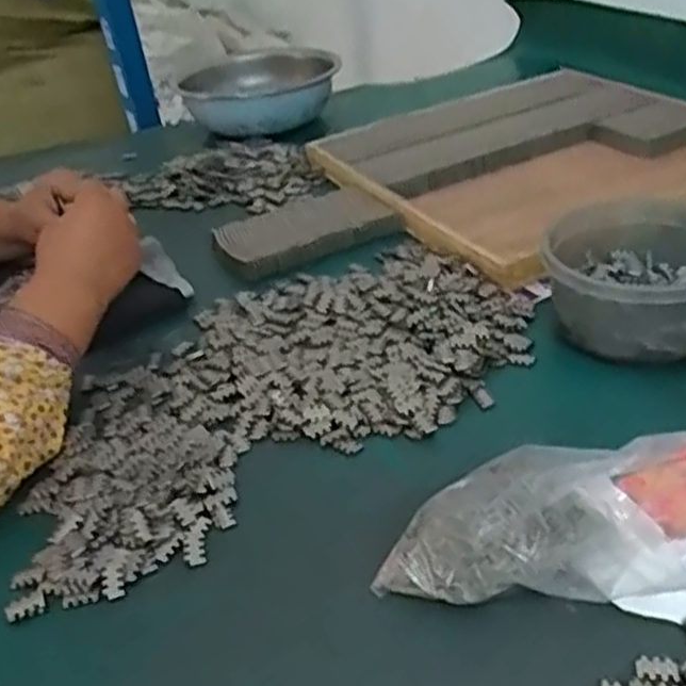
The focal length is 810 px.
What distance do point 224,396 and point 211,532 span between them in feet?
0.45

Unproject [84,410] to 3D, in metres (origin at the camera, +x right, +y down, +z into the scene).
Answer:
(-0.201, 0.053, 0.630)

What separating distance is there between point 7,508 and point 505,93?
78.8cm

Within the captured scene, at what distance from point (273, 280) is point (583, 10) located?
2.747ft

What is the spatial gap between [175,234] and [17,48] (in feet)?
6.04

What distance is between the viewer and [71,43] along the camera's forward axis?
2.42 metres

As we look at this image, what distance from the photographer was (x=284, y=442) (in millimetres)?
576

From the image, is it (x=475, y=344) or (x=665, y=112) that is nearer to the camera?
(x=475, y=344)

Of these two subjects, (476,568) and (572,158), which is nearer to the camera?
(476,568)

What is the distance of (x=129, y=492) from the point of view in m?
0.54

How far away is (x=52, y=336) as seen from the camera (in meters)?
0.61

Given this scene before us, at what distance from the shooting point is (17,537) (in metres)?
0.53

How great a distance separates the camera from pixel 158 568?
0.49 m

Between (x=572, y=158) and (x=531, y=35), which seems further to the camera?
(x=531, y=35)

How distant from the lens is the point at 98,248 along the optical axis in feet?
2.15

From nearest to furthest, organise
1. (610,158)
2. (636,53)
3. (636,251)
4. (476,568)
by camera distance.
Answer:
(476,568)
(636,251)
(610,158)
(636,53)

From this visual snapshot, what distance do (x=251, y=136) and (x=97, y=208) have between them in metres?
0.47

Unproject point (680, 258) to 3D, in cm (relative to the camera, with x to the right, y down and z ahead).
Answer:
(27.2, -6.8, 65.5)

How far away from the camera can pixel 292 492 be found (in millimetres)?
525

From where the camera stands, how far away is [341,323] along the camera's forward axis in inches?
27.39

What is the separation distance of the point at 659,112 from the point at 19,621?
2.724 feet

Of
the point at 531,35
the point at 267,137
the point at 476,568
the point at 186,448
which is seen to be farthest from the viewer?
the point at 531,35

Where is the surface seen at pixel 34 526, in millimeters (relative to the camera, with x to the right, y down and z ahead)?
(-205, 122, 537)
